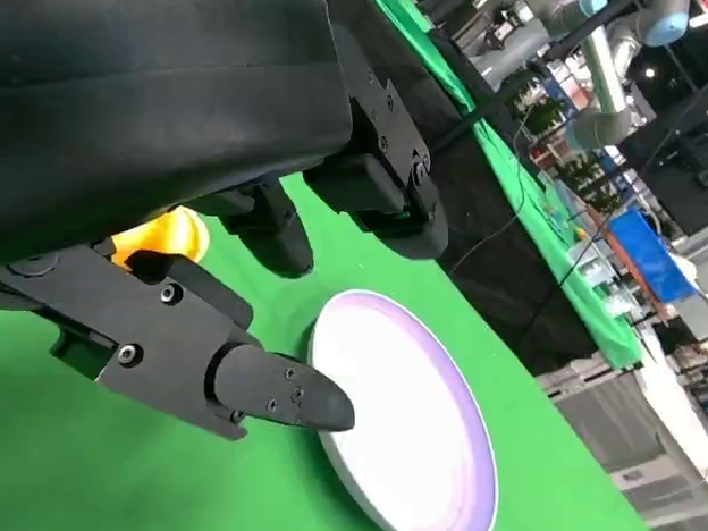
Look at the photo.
<question>Camera distance of the bread located at 162,234, in mm?</question>
<answer>About 219mm</answer>
<question>Give me the difference in range between pixel 527,28 and the plate located at 418,437, the first being farther. (Unit: mm)</question>
<answer>About 1078mm</answer>
<question>Which sits closer to the camera, pixel 641,465 or pixel 495,219, in this frame?</question>
<answer>Pixel 495,219</answer>
<question>How much distance separates the camera from pixel 500,126, in mm?</question>
<answer>About 1159mm</answer>
<question>In this photo, does pixel 671,191 lie less than 1000mm from the point the shot was taken from?</question>
<answer>No</answer>
<question>Of pixel 365,481 and pixel 423,125, which is a longer way from the camera?</question>
<answer>Pixel 423,125</answer>
<question>Report the point-to-point distance between the bread located at 162,234 and the plate located at 418,437. (Unit: mm)</question>
<answer>About 245mm</answer>
<question>In the actual world, pixel 671,191 is how far from pixel 641,465, in mm?</question>
<answer>About 1509mm</answer>
